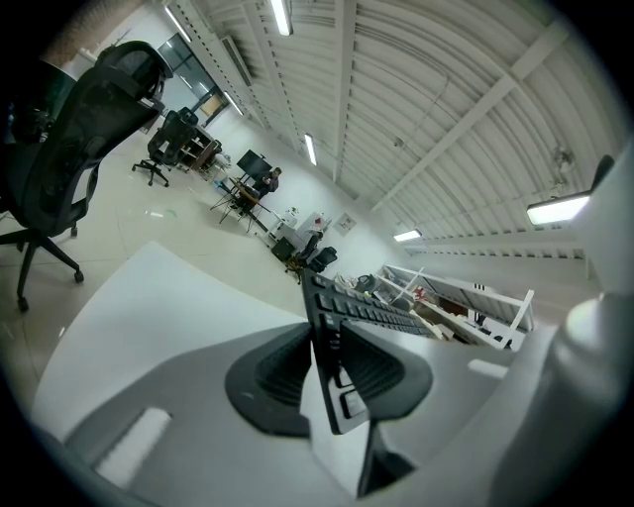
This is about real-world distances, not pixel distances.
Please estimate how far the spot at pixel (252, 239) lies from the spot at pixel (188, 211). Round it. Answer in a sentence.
The distance from the spot at pixel (252, 239) to the spot at pixel (188, 211) is 1.5 metres.
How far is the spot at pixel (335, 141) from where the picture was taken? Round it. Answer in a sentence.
In camera coordinates, the spot at pixel (335, 141) has a depth of 2.7 metres.
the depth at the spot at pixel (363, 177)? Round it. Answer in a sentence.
As far as I can tell, the spot at pixel (363, 177) is 3.5 metres from the camera.
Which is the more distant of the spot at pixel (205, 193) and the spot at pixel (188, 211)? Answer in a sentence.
Between the spot at pixel (205, 193) and the spot at pixel (188, 211), the greater distance from the camera belongs to the spot at pixel (205, 193).
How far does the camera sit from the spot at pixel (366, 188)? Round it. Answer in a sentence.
The camera sees the spot at pixel (366, 188) at a depth of 3.8 metres.
